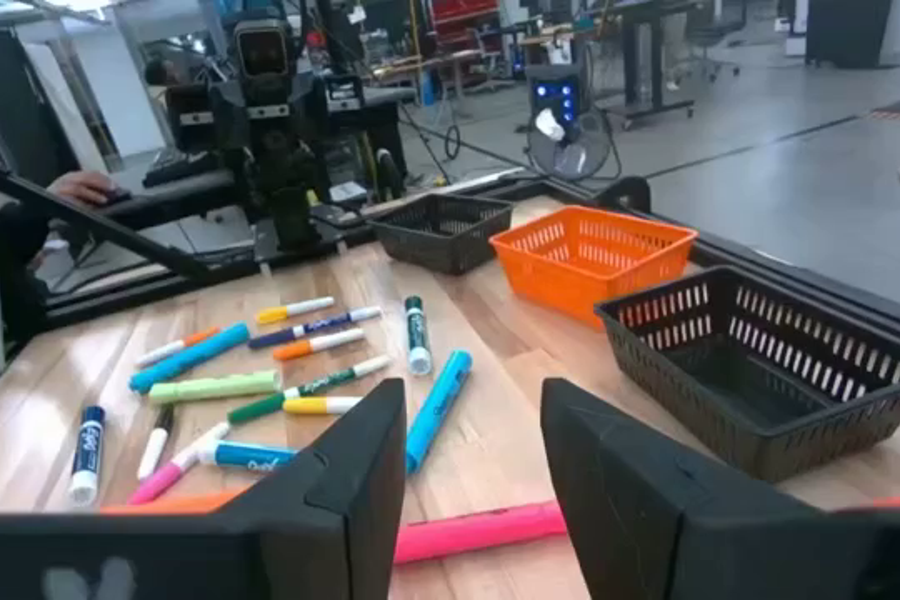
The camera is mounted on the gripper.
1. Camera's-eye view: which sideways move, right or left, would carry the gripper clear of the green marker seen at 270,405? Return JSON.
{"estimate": "right"}
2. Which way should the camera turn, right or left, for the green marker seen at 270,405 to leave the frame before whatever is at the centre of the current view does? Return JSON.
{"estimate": "right"}
